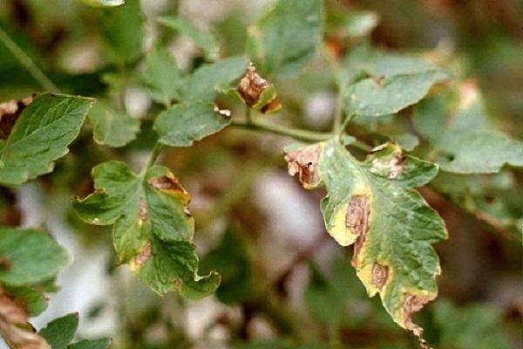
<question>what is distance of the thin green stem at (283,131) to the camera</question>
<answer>455 millimetres</answer>
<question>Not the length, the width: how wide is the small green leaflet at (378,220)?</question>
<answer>38 millimetres</answer>
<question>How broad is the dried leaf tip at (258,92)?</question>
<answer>10 millimetres</answer>
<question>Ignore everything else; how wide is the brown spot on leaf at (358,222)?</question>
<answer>7 millimetres</answer>
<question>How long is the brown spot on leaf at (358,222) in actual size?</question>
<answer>23 millimetres</answer>
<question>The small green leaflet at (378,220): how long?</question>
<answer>67 millimetres</answer>
